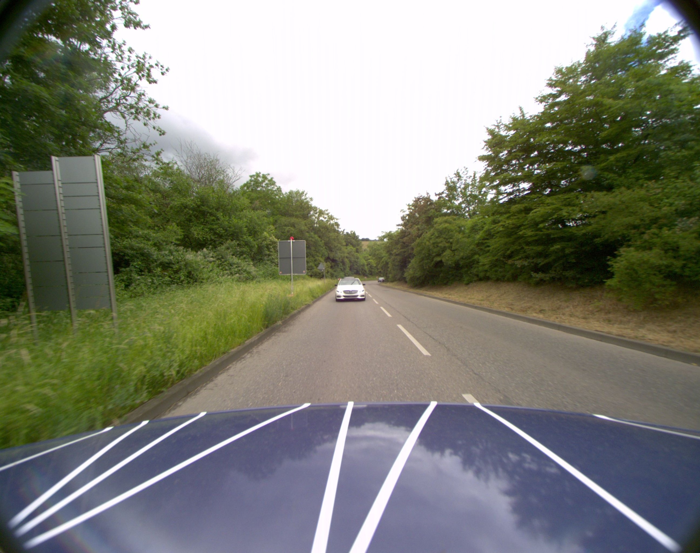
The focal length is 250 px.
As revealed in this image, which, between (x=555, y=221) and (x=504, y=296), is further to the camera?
(x=504, y=296)

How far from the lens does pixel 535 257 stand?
389 inches

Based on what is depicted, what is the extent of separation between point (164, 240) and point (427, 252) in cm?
1738

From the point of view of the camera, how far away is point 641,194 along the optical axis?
700cm

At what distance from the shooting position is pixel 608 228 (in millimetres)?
6366

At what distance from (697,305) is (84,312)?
12371 millimetres

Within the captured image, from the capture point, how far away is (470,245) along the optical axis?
16301mm

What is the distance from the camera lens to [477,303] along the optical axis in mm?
11941

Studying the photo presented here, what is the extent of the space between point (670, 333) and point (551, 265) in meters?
5.76

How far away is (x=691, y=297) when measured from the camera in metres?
5.81

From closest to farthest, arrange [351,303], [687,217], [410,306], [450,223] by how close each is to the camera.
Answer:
[687,217] → [410,306] → [351,303] → [450,223]

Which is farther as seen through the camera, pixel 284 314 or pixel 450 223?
pixel 450 223

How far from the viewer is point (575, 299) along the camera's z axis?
842cm

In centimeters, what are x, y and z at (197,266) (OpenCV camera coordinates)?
(-956, -76, 1522)

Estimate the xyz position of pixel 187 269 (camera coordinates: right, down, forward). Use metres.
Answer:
(-9.72, -0.56, 14.61)

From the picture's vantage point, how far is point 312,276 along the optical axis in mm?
39100

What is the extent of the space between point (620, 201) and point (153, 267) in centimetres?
1866

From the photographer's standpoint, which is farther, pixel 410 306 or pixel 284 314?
pixel 410 306

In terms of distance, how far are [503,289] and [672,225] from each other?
284 inches

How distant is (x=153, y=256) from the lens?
13.1m

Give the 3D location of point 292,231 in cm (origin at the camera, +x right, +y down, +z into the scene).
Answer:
(-908, -727, 3779)

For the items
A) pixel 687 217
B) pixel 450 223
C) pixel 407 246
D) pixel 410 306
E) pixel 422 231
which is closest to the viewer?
pixel 687 217

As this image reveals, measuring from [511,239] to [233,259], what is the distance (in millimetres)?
20828
